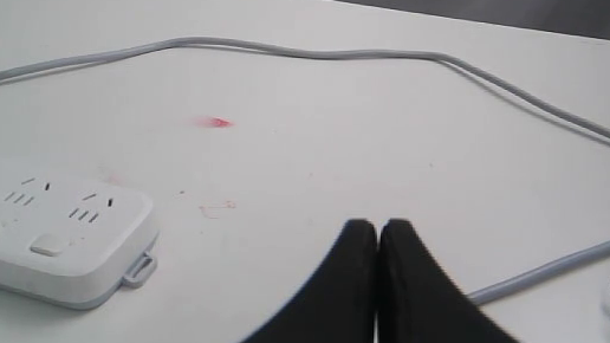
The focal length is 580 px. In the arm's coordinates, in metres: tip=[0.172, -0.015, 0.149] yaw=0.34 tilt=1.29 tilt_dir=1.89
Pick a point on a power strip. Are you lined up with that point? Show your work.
Power strip: pixel (72, 238)
Where the gripper would land, going straight down: below the picture
Error right in the picture ~ -0.150 m
Error up in the picture ~ 0.144 m
Picture right, in the arm's axes = (cos(yaw), sin(yaw)) = (cos(0.34), sin(0.34)) = (0.943, 0.333)
Picture up, in the arm's axes = (-sin(yaw), cos(yaw)) = (-0.333, 0.943)
Move = error right * picture right + error up * picture up = -0.150 * (0.943, 0.333) + 0.144 * (-0.333, 0.943) = (-0.189, 0.086) m
New position = tip + move = (0.172, -0.015) + (-0.189, 0.086) = (-0.017, 0.071) m
Length of the move = sqrt((-0.189)**2 + 0.086**2) = 0.208 m
Lined up (within 0.02 m)? 0.208 >= 0.02, so no
